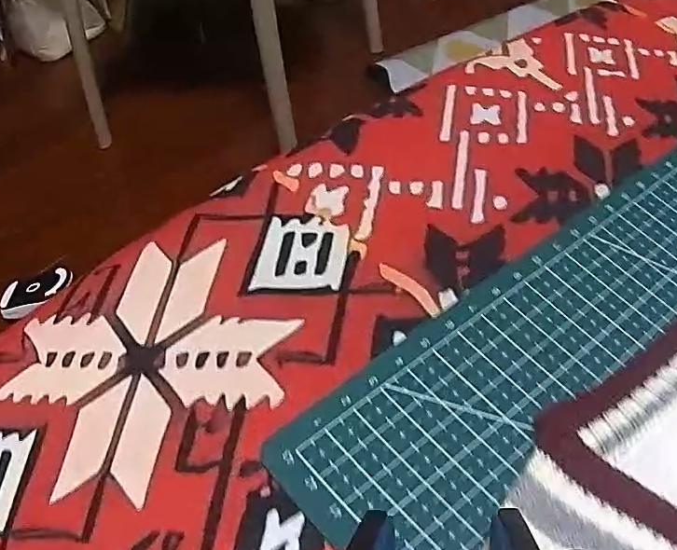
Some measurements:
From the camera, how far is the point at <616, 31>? 0.326 m
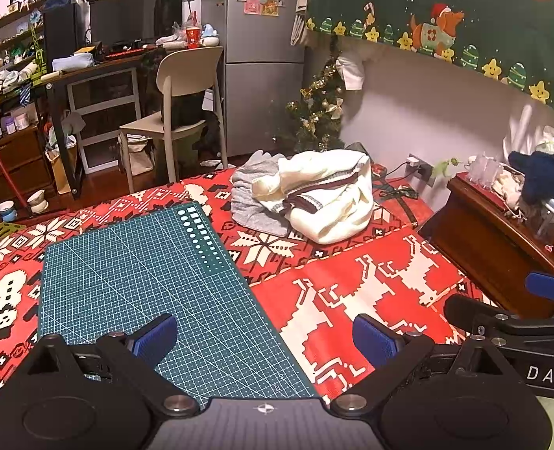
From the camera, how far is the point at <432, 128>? 1.093 m
